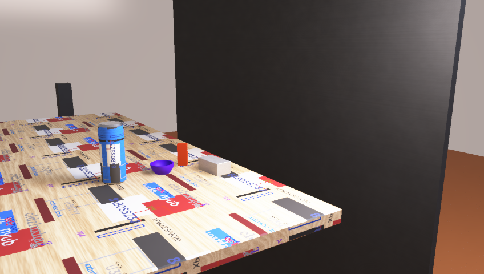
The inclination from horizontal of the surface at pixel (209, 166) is 90 deg.
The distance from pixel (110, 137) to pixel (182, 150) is 0.208 m.
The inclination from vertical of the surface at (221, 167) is 0 deg.
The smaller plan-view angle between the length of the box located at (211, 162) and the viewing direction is 41 deg.
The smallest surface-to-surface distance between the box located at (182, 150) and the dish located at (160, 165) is 0.034 m.
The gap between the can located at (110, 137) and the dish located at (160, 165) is 0.061 m.
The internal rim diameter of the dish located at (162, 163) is 0.050 m.
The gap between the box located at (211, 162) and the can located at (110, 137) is 0.176 m.
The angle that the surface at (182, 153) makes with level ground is 90 deg.
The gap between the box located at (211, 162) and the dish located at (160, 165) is 0.060 m.
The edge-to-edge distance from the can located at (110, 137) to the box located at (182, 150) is 0.147 m.
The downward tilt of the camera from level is 13 deg.
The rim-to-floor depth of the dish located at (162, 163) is 0.020 m.
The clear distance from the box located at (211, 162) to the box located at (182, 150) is 0.041 m.
